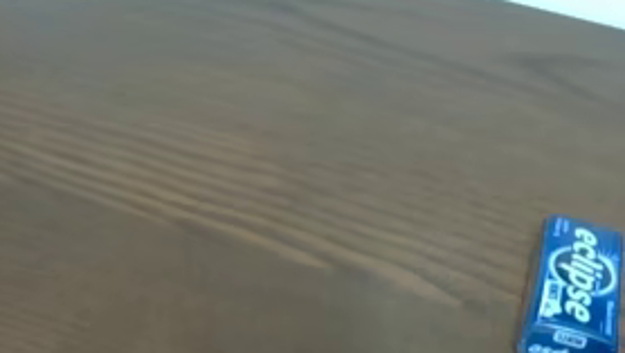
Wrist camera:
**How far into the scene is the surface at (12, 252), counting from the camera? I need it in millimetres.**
~331 mm.

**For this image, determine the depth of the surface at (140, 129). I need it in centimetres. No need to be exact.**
~41 cm.

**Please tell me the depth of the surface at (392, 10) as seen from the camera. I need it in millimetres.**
~556 mm.

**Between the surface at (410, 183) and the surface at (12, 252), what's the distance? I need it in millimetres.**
~190 mm.

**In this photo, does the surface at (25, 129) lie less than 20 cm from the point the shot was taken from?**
No.

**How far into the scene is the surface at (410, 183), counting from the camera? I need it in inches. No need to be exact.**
~15 in.

